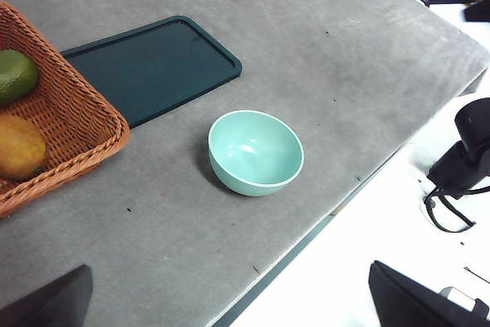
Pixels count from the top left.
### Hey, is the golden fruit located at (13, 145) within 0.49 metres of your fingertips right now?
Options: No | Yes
Yes

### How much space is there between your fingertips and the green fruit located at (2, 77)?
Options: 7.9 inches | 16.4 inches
16.4 inches

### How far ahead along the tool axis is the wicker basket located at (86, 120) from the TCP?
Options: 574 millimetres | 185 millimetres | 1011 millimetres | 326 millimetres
326 millimetres

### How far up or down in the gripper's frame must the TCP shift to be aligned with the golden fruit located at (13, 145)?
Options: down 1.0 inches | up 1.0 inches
down 1.0 inches

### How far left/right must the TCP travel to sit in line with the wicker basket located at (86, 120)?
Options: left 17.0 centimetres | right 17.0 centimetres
left 17.0 centimetres

